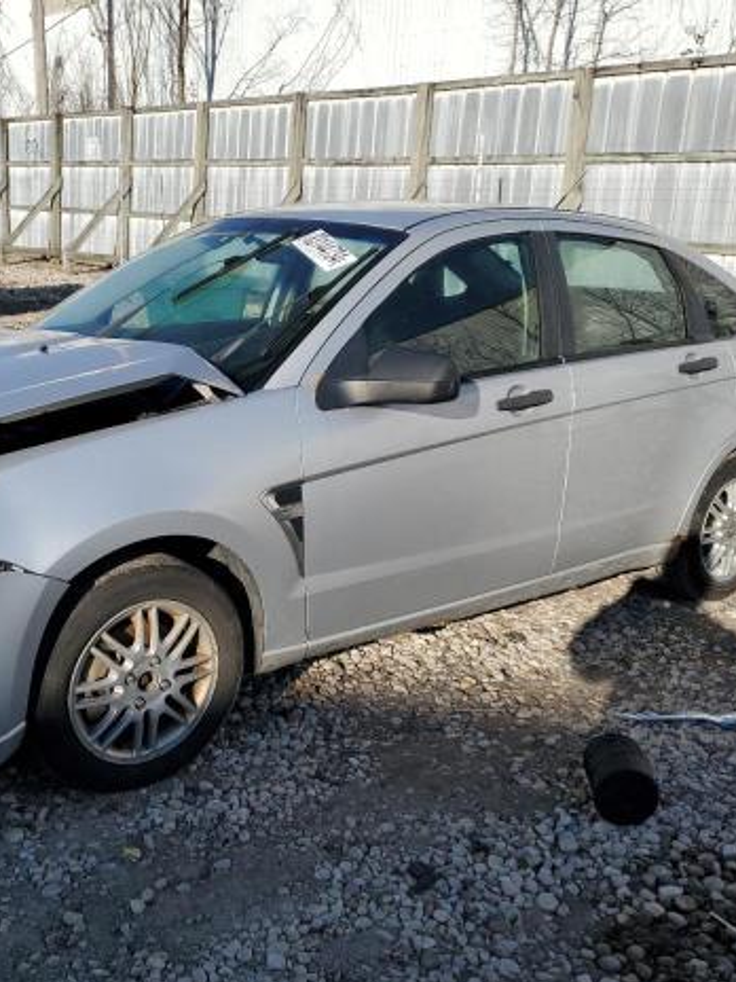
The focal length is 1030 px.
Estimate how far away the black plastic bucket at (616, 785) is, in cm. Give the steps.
Endpoints: (621, 732), (621, 827)
Real span ≈ 26.7 cm
Span in the image = 827 - 732 = 95 px
Depth = focal length × real span / span in the image = 1030 × 26.7 / 95 = 289.5 cm
